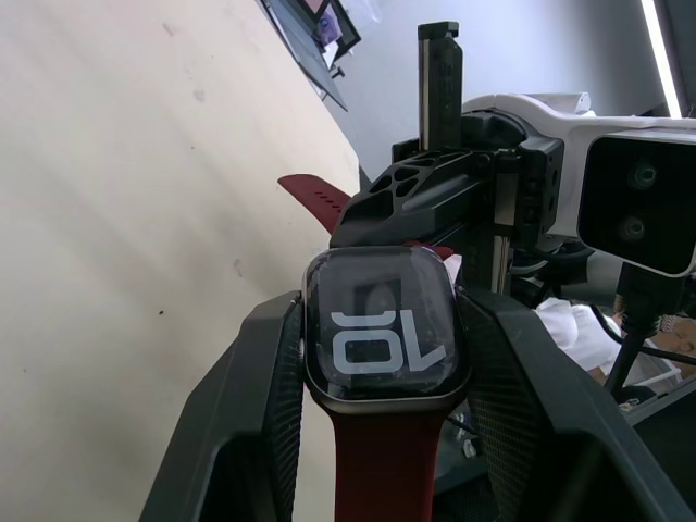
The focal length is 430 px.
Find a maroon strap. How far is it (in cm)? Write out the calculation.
Position in the image: (385, 451)
Edges: (336, 468), (433, 467)
Apparent size = √((433 − 336)² + (468 − 467)²) = 97 px
Physical size ≈ 2.0 cm
Depth = focal length × physical size ÷ apparent size = 430 × 2.0 ÷ 97 = 8.9 cm
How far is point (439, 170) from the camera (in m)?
0.13
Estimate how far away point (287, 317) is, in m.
0.09
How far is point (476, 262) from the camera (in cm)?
16.3
